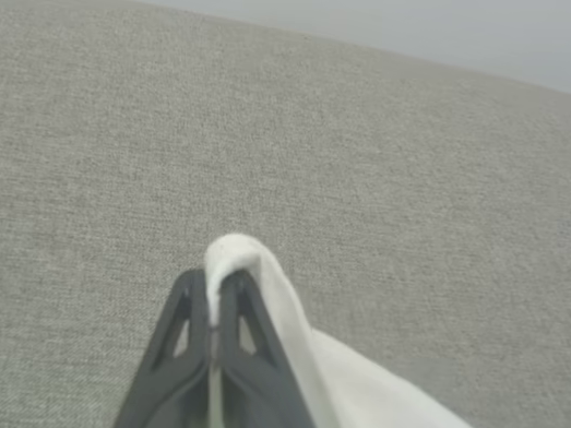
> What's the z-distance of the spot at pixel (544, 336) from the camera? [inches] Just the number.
8.5
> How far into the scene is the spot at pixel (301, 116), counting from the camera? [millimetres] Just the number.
282
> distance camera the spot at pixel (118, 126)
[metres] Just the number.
0.233
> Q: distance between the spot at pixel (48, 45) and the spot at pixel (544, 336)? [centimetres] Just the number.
26.6
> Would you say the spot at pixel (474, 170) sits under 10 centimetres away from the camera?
nope
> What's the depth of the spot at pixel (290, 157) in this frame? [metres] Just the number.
0.250
